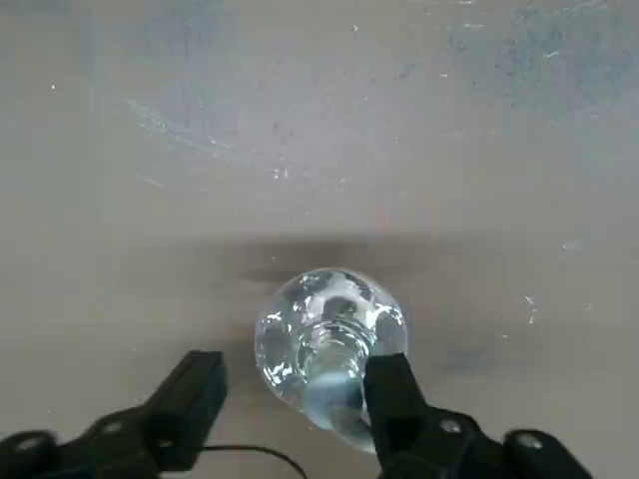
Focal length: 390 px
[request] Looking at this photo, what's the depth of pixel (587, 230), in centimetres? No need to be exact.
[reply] 24 cm
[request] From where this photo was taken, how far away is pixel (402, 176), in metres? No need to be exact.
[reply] 0.23 m
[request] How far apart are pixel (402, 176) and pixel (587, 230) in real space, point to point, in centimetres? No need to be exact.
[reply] 12 cm
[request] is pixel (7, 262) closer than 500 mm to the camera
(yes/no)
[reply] yes
